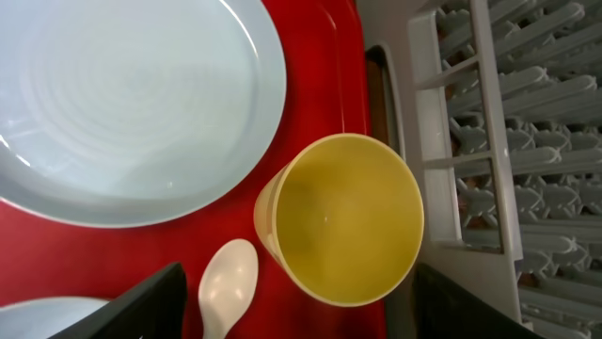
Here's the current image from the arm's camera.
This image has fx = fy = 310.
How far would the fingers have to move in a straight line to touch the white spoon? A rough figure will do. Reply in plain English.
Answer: Straight-line range from the fingertips to the white spoon: 103 millimeters.
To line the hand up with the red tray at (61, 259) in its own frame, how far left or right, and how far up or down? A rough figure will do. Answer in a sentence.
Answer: The alignment correction needed for the red tray at (61, 259) in the end effector's frame is 129 millimeters left and 43 millimeters down.
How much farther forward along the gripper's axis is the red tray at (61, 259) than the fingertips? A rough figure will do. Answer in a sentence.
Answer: Moving straight along its axis, the tool tip reaches the level of the red tray after 54 millimeters.
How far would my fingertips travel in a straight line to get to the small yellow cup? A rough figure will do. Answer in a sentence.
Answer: Distance from the claw tips to the small yellow cup is estimated at 104 millimeters.
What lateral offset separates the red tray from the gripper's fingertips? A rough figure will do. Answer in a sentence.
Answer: I need to move sideways to line up with the red tray, and the move is 129 millimeters left.
